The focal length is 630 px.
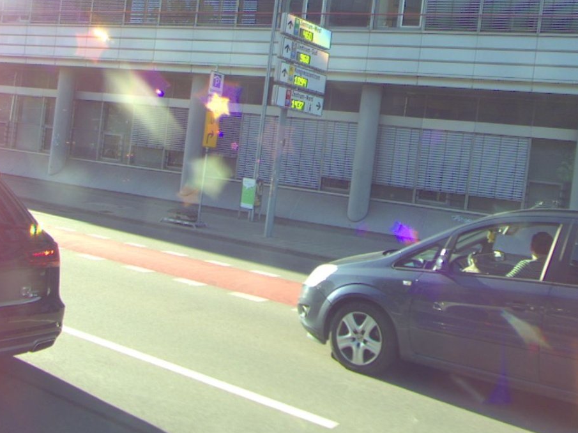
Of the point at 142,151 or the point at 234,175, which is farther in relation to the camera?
the point at 142,151

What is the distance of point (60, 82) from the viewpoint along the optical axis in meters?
23.2

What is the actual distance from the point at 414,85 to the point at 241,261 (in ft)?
27.3

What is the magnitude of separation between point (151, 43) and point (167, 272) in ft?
44.0

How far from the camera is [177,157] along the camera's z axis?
73.3ft

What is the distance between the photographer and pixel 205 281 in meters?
9.10

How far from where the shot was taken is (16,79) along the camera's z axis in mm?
25362

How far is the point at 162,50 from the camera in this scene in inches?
818

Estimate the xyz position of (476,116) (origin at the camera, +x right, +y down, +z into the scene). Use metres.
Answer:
(5.36, -2.76, 17.93)

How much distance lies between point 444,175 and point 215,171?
782 centimetres

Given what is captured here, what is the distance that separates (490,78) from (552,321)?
13.0m

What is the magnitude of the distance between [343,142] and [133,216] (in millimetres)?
6709

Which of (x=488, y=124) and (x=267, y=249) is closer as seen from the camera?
(x=267, y=249)

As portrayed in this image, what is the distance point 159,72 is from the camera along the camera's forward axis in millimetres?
21005

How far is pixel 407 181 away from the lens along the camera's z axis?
1865cm

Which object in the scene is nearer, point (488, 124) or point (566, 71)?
point (566, 71)

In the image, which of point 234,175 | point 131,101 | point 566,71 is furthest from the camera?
point 131,101

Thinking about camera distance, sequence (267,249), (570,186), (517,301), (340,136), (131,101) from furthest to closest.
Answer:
(131,101) > (340,136) > (570,186) > (267,249) > (517,301)

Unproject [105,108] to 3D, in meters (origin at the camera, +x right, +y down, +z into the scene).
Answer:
(-6.89, -3.91, 23.45)

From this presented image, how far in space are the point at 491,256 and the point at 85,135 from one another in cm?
2047

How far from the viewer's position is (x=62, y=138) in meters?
23.4

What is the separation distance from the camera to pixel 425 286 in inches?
207

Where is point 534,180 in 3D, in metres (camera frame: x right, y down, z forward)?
(6.76, -0.97, 17.36)
